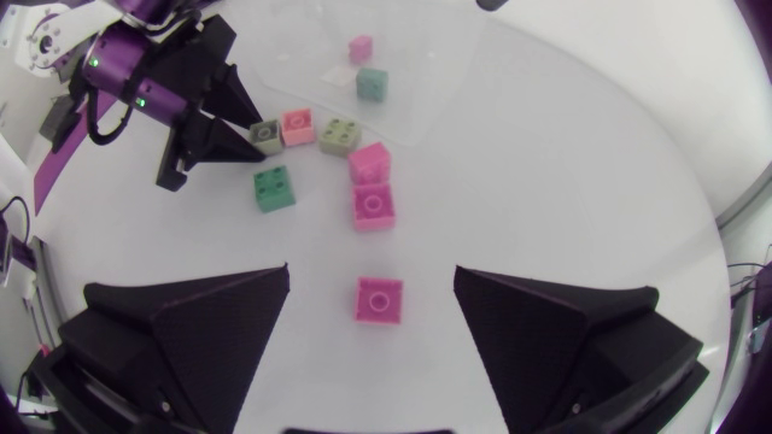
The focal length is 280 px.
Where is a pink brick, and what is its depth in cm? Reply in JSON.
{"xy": [379, 291], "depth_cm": 18.1}
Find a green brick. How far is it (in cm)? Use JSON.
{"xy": [274, 194], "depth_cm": 21.8}
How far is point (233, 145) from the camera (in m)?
0.210
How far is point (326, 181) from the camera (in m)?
0.249
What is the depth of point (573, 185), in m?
0.251
